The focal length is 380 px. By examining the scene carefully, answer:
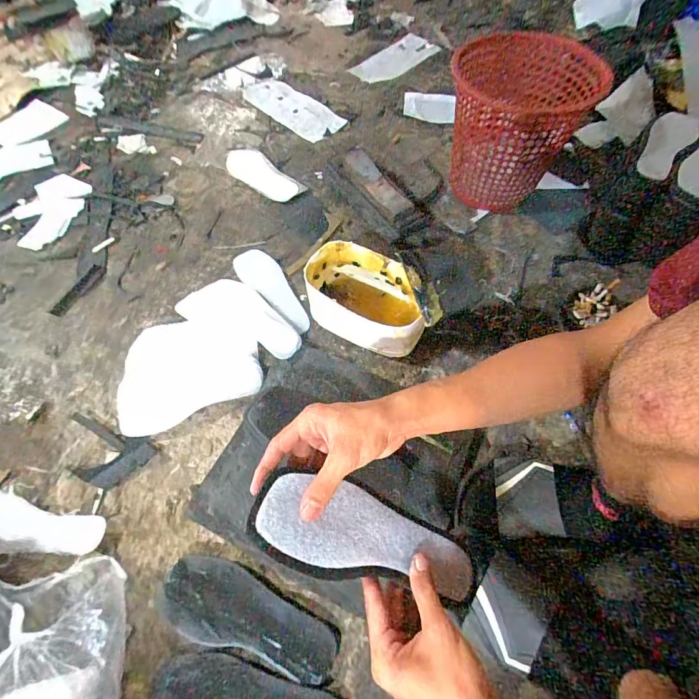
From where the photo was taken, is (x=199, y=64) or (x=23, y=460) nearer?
(x=23, y=460)

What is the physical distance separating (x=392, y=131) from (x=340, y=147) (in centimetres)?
14.9

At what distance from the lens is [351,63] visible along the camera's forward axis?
1.038m

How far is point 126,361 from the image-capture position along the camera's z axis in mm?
637

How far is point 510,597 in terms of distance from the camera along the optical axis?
1.497 ft

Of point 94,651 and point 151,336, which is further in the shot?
point 151,336

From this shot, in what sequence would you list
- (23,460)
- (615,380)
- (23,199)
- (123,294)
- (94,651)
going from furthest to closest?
(23,199)
(123,294)
(23,460)
(94,651)
(615,380)

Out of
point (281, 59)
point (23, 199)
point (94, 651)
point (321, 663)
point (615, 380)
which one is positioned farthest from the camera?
point (281, 59)

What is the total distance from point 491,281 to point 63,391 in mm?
763

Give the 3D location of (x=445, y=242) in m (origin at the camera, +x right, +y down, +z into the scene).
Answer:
(0.192, -0.217, 0.756)

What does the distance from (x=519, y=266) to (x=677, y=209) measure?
10.75 inches

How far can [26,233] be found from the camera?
2.522ft

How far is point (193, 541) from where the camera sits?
0.542 m

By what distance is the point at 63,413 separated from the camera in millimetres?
619

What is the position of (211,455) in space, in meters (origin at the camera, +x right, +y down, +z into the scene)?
(-0.211, 0.161, 0.601)

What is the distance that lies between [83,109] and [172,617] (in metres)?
1.166

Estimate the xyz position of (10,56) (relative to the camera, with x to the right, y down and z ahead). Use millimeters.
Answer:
(-980, -851, 1093)

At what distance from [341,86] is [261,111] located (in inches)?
8.84

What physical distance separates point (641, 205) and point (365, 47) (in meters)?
0.834

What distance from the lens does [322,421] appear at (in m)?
0.363

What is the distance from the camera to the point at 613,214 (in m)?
0.702

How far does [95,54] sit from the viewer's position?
3.479ft

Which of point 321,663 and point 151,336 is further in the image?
point 151,336
